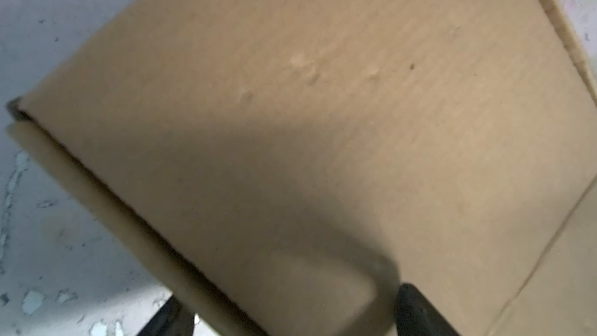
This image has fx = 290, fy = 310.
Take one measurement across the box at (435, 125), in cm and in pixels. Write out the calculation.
Physical size ≈ 16.0 cm
Opposite edges: (201, 315), (566, 20)
Size in pixels = √((566 − 201)² + (315 − 20)²) = 469 px
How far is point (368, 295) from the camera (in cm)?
9.1
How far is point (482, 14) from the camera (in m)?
0.105
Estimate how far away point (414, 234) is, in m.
0.096
